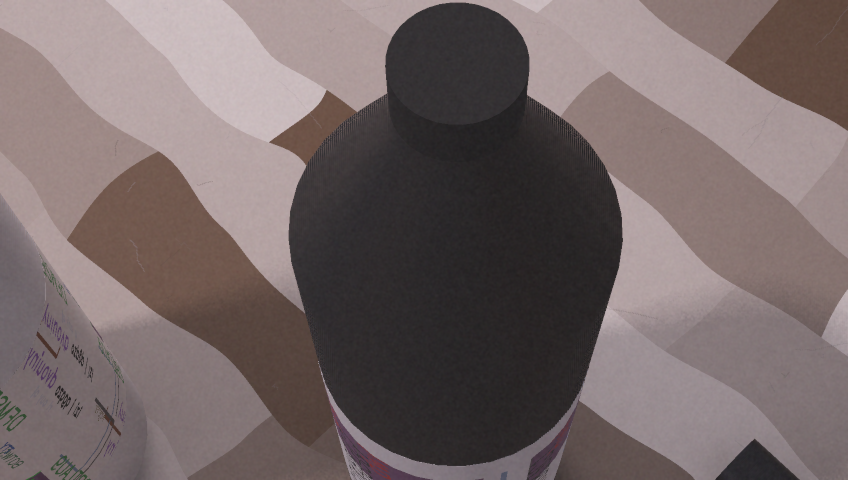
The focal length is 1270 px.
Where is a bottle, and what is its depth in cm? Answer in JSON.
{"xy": [455, 260], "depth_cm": 29.3}
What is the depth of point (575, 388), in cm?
37.7
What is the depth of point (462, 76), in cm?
26.2
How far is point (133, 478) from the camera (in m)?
0.543
